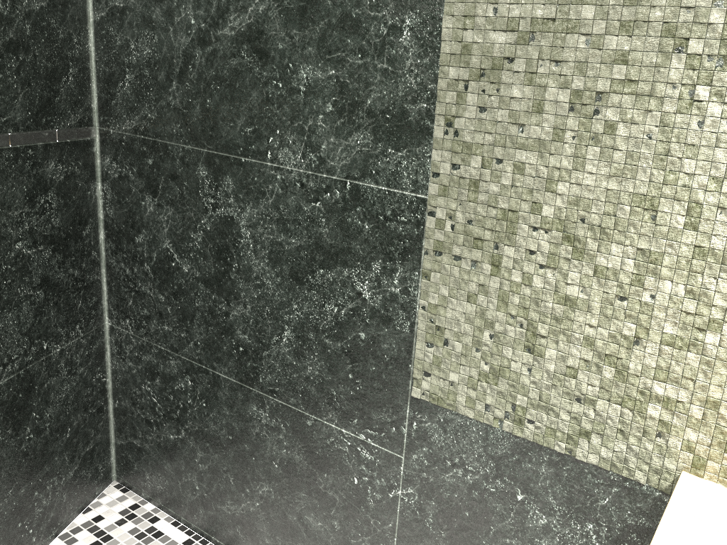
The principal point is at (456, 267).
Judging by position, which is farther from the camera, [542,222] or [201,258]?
[201,258]

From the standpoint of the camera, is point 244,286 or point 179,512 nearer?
point 244,286

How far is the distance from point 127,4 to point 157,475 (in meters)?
1.27

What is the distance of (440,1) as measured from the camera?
1.05m

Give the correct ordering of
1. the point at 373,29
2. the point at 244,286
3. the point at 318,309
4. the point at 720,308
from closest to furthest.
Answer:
the point at 720,308 < the point at 373,29 < the point at 318,309 < the point at 244,286

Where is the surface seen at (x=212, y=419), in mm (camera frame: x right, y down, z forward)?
(-632, 393, 1605)

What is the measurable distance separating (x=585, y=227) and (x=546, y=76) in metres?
0.25

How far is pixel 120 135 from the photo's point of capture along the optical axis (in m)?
1.58

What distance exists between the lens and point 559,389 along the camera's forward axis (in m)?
1.07

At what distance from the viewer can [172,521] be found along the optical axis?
1777 mm

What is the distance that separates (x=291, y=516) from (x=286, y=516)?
19 millimetres

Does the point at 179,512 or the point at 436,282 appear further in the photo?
the point at 179,512

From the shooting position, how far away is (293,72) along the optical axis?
125cm

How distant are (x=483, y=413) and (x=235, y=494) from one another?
83cm

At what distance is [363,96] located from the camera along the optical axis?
1.17 metres

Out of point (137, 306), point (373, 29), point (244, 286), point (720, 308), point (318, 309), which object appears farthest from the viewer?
point (137, 306)

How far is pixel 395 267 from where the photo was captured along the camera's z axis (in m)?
1.21

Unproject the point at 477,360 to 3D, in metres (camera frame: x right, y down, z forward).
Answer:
(0.04, 0.17, 1.15)

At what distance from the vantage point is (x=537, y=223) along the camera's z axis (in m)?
1.04

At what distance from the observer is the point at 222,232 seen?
4.75ft

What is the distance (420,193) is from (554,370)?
1.31 feet

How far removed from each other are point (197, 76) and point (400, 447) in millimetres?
932

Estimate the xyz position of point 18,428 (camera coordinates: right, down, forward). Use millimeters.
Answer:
(-1043, 382, 1476)
